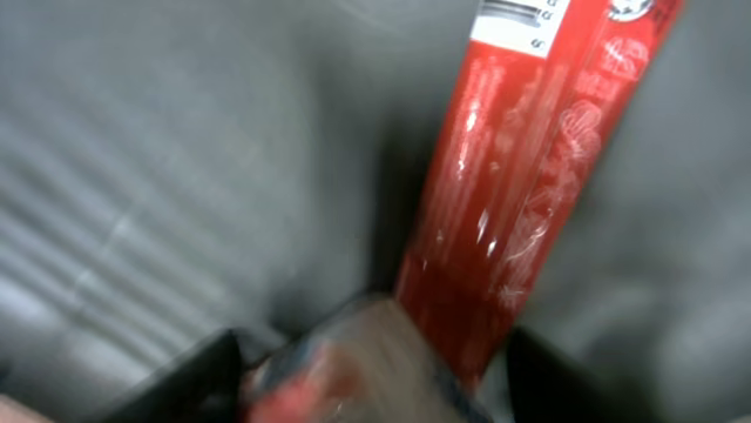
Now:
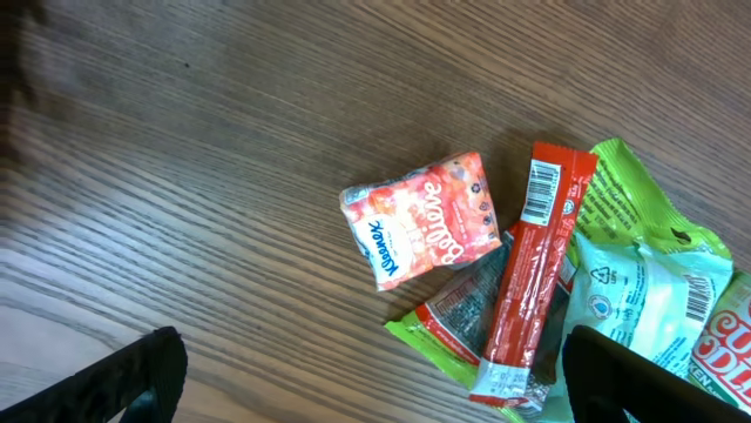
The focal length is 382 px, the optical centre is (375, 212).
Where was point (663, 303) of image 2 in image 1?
out of view
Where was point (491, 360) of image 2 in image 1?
out of view
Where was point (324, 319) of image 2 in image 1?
out of view
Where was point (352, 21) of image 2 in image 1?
out of view
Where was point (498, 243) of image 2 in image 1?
out of view
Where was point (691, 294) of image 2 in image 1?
out of view
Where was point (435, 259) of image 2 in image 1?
out of view
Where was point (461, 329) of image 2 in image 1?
out of view
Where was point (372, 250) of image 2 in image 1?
out of view
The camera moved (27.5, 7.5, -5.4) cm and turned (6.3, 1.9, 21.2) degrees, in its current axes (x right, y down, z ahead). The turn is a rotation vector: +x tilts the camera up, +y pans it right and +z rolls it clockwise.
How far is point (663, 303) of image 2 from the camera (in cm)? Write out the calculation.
In image 1: out of view, so can't triangulate
Estimated depth ≈ 19.2 cm
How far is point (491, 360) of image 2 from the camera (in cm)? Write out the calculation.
In image 1: out of view, so can't triangulate
Estimated depth ≈ 21.6 cm
